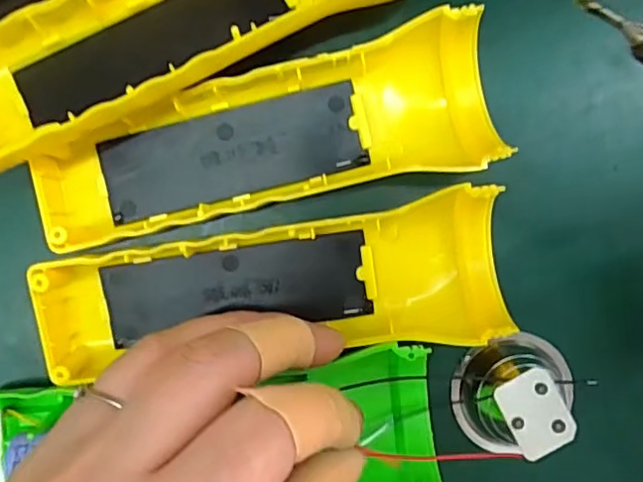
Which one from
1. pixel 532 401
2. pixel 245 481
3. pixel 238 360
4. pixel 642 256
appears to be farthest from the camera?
pixel 642 256

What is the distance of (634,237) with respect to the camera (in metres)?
0.211

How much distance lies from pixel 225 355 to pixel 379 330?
0.060 metres

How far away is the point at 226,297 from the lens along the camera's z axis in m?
0.200

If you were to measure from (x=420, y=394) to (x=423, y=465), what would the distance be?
0.024 metres

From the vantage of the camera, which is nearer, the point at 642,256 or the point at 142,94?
the point at 142,94

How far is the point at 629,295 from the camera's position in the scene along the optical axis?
215mm

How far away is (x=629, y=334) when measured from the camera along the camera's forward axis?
8.52 inches

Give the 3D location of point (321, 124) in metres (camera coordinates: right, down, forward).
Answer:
(0.000, -0.040, 0.199)

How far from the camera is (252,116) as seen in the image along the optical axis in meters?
0.199

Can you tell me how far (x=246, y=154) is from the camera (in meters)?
0.200

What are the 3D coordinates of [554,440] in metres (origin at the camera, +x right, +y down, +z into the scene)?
(0.076, 0.066, 0.188)

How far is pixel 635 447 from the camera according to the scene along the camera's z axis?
0.217m

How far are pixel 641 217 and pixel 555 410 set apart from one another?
7.8cm

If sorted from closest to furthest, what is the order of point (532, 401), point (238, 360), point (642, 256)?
point (238, 360)
point (532, 401)
point (642, 256)

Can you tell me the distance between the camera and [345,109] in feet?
0.649

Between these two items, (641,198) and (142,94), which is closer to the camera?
(142,94)

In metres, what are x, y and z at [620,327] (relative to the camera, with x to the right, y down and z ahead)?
(0.113, 0.033, 0.217)

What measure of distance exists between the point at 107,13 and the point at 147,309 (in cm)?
10.0

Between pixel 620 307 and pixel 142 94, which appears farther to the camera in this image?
pixel 620 307

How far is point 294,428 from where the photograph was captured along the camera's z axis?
140mm

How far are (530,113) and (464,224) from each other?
4.9cm

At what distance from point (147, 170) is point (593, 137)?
161mm
